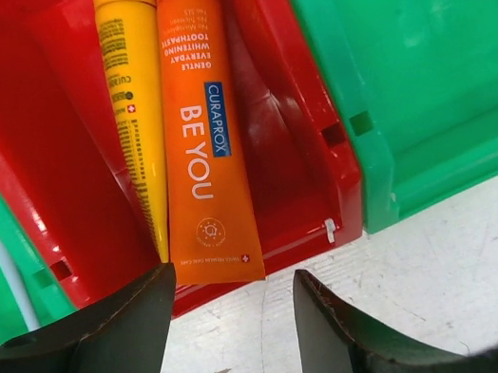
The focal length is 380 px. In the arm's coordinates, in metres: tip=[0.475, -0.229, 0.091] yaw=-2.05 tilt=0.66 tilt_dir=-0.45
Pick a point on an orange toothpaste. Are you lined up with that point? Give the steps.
Orange toothpaste: at (214, 241)
Where the gripper would land if lowered vertically: (236, 258)
Offset right in the picture ≈ -0.010 m
Offset up in the picture ≈ 0.007 m
Picture right, in the arm's axes = (cos(yaw), sin(yaw)) = (cos(-2.05), sin(-2.05)) = (-0.461, -0.887)
Picture up, in the arm's axes = (-sin(yaw), cos(yaw)) = (0.887, -0.461)
Move = offset right * picture right + offset up * picture up = -0.010 * (-0.461, -0.887) + 0.007 * (0.887, -0.461) = (0.011, 0.006) m
New position = tip + move = (0.475, -0.229) + (0.011, 0.006) = (0.486, -0.223) m
Length of the move = sqrt(0.011^2 + 0.006^2) = 0.013 m
Lined up (within 0.02 m)? 0.013 < 0.02, so yes
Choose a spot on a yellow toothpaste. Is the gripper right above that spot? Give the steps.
Yellow toothpaste: at (127, 30)
Where the gripper would land if lowered vertically: (236, 258)
Offset right in the picture ≈ -0.047 m
Offset up in the picture ≈ 0.099 m
Picture right, in the arm's axes = (cos(yaw), sin(yaw)) = (cos(-2.05), sin(-2.05)) = (-0.461, -0.887)
Picture up, in the arm's axes = (-sin(yaw), cos(yaw)) = (0.887, -0.461)
Move = offset right * picture right + offset up * picture up = -0.047 * (-0.461, -0.887) + 0.099 * (0.887, -0.461) = (0.109, -0.004) m
New position = tip + move = (0.475, -0.229) + (0.109, -0.004) = (0.584, -0.233) m
Length of the move = sqrt(0.109^2 + (-0.004)^2) = 0.109 m
Lined up (within 0.02 m)? 0.109 >= 0.02, so no
